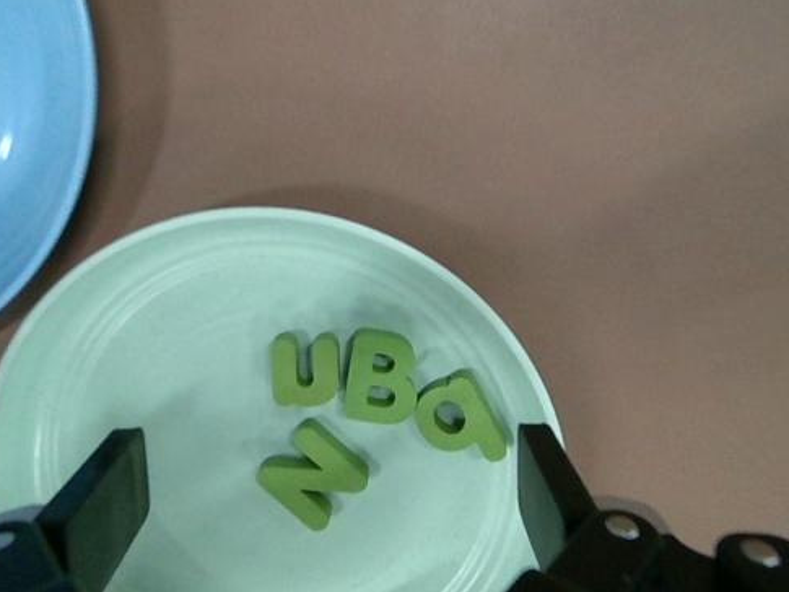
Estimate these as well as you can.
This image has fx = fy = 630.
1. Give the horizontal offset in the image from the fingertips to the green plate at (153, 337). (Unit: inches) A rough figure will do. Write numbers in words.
Three inches left
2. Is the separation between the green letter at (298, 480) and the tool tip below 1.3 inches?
No
